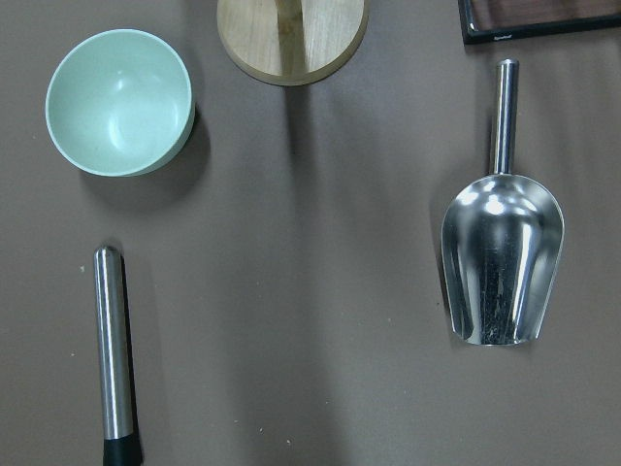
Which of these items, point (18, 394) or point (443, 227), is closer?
point (443, 227)

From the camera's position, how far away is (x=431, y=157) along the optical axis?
0.415m

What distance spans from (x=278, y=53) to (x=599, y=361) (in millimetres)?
397

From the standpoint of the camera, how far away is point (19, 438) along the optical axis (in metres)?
0.424

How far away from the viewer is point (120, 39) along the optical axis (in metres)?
0.406

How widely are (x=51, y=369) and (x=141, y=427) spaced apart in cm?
10.4

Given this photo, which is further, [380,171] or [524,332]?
[380,171]

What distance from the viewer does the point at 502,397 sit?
386 mm

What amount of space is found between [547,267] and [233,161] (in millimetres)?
292

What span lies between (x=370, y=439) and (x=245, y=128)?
30.8cm

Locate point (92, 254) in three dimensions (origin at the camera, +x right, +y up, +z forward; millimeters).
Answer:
(-213, -23, 437)

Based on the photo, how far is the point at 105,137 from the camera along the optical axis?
1.420 feet

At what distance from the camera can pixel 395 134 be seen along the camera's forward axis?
0.421 metres

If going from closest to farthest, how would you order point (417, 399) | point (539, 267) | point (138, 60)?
point (539, 267)
point (417, 399)
point (138, 60)

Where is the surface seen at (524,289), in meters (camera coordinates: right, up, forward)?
(0.174, -0.048, 0.367)

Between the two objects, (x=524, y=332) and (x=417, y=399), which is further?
(x=417, y=399)

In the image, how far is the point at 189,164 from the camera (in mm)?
437

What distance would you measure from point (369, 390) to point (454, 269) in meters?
0.131

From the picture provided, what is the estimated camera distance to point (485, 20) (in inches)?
16.29

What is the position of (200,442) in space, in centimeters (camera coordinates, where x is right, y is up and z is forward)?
(-10.1, -19.1, 40.7)

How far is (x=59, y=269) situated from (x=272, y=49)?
11.73 inches

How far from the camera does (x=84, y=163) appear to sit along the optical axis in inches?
15.52

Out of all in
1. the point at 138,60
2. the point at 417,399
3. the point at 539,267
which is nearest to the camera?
the point at 539,267
